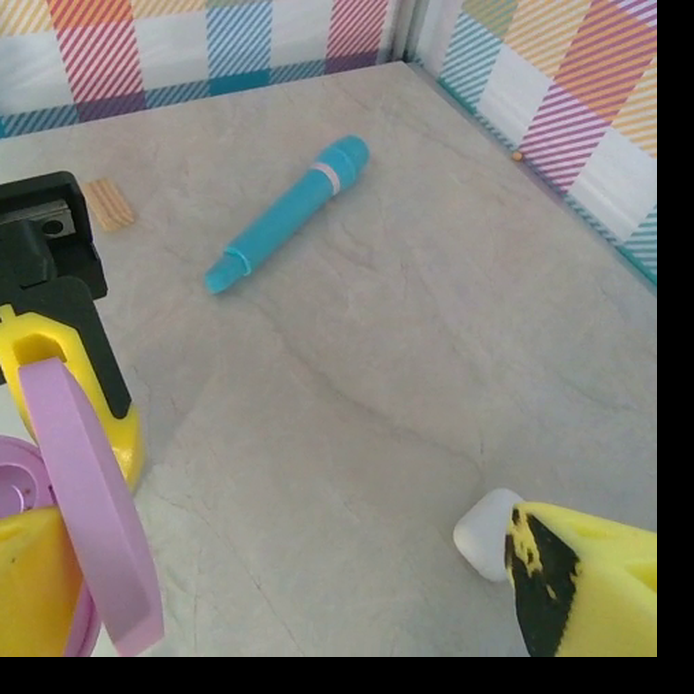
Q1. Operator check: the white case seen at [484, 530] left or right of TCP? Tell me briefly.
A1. Looks like right.

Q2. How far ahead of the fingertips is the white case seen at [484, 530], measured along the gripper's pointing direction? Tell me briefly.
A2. 19.1 cm or so.

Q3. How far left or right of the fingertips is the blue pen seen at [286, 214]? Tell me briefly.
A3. It comes to 0.4 cm to the left.

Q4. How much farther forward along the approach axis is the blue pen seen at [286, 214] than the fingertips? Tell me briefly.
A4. 43.1 cm along the approach axis.

